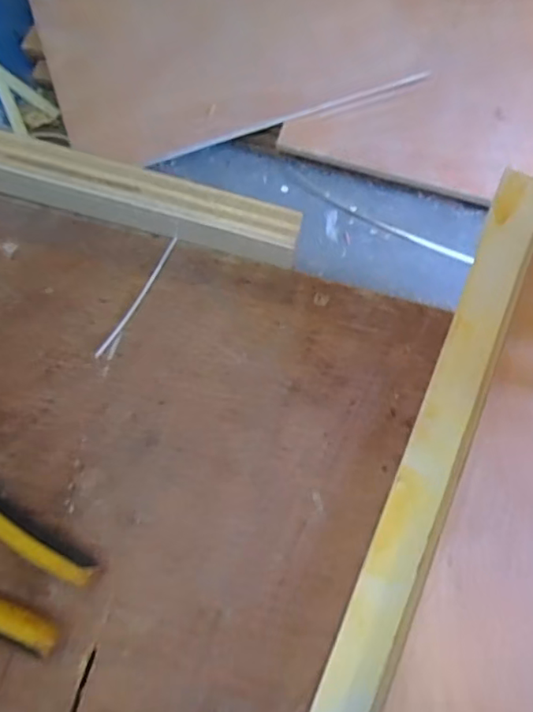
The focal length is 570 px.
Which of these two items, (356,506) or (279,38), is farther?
(279,38)

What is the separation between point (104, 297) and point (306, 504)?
0.159 m

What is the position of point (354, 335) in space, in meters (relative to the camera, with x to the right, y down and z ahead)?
(0.049, -0.012, 0.315)

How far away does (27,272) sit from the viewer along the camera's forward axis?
1.062 feet

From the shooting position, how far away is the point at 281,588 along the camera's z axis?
0.279 meters

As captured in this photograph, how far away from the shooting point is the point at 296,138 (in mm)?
1121

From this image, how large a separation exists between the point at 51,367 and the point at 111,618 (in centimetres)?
13.2

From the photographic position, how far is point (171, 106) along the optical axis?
116.0 cm

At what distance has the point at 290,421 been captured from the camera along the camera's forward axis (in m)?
0.302

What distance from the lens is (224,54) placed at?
118.5 cm

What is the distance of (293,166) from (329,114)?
12.0 cm

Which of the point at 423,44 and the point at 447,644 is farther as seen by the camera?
the point at 423,44

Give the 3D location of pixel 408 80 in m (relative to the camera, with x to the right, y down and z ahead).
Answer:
(0.284, -0.549, 1.131)

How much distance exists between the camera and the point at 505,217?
33.5 cm

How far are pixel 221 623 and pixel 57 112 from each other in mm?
1190

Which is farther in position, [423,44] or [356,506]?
[423,44]

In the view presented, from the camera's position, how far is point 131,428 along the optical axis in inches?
11.84

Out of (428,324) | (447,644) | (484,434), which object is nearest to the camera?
(447,644)

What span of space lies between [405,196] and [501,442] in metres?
0.946

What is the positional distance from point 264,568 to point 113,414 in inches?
4.38

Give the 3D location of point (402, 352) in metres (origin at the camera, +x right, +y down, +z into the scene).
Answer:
(0.075, -0.002, 0.313)

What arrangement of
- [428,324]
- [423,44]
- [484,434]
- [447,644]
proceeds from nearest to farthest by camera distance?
[447,644]
[484,434]
[428,324]
[423,44]

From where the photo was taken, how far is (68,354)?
311 mm
